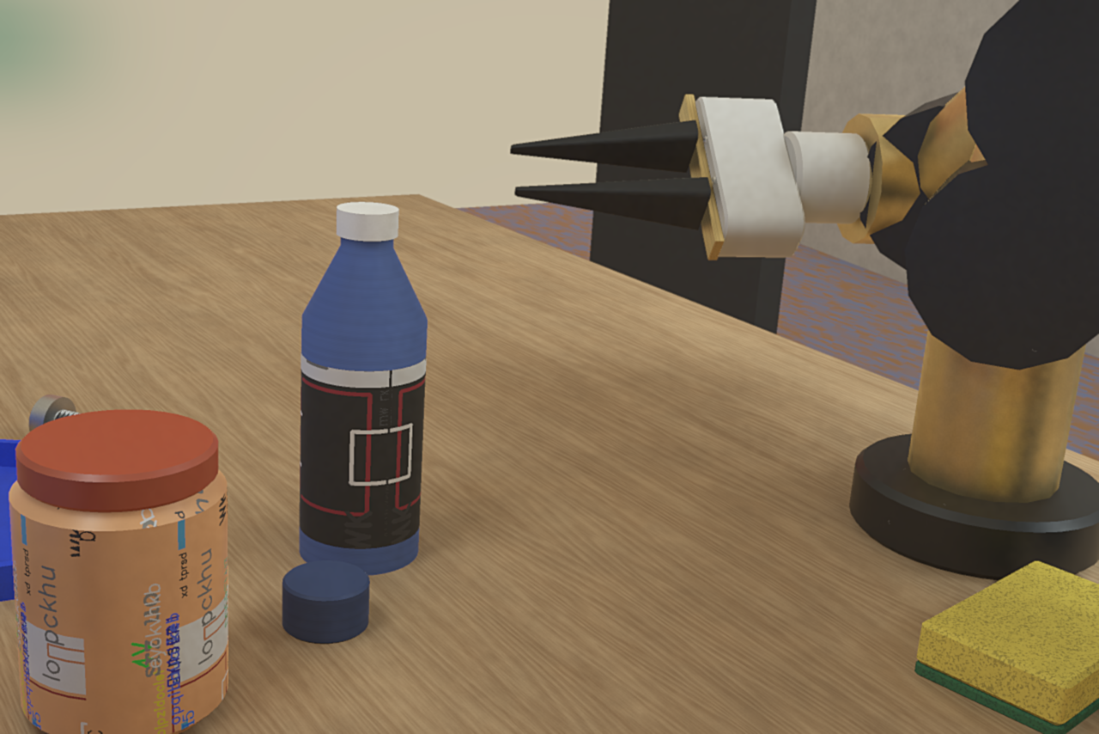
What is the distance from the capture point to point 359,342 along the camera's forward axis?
2.134 feet

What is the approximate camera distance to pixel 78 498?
1.633 feet

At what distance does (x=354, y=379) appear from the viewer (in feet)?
2.152

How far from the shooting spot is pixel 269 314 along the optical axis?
113.2 centimetres

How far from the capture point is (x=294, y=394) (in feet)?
3.097

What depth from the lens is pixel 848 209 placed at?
0.868 metres

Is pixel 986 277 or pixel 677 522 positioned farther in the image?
pixel 677 522

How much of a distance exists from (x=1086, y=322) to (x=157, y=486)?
46.0 centimetres

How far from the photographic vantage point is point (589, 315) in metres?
1.197

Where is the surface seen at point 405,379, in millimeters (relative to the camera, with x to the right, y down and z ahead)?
(-71, 6, 667)

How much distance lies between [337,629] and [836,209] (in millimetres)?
434

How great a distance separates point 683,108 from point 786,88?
2.058 m

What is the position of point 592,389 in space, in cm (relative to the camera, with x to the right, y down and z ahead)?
(3.1, 1.7, 99.8)

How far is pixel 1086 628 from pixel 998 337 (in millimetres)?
158

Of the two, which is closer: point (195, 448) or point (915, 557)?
point (195, 448)

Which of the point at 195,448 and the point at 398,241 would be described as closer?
the point at 195,448

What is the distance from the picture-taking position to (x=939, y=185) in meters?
0.829
